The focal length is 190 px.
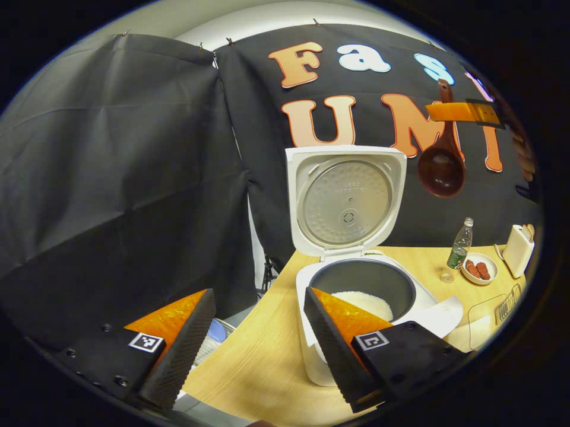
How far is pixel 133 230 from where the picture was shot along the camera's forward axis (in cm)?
42.6

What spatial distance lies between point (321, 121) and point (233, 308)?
125.8 centimetres

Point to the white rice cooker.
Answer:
(310, 356)

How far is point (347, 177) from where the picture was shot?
0.33 metres

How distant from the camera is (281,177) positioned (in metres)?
0.95

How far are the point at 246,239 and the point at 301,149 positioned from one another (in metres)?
0.82

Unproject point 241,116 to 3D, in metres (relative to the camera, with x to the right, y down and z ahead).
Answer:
(-0.207, -0.584, 0.862)

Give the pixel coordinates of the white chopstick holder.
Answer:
(518, 250)

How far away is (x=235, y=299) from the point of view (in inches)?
40.19

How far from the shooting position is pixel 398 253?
0.62 m

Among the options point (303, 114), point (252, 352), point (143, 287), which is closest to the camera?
point (252, 352)

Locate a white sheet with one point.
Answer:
(446,311)

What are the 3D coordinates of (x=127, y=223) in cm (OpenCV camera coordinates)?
(-44.6, 3.3, 40.4)

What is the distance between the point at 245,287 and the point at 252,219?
0.49m

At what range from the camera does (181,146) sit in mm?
584

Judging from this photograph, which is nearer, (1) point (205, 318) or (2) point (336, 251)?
(1) point (205, 318)

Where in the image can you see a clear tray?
(493, 305)

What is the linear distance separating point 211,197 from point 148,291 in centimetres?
49.8

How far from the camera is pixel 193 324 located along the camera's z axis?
8.3 centimetres

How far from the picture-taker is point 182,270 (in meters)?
0.61

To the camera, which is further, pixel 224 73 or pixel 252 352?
pixel 224 73

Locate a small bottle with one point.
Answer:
(459, 243)

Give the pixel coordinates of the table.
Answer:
(256, 362)
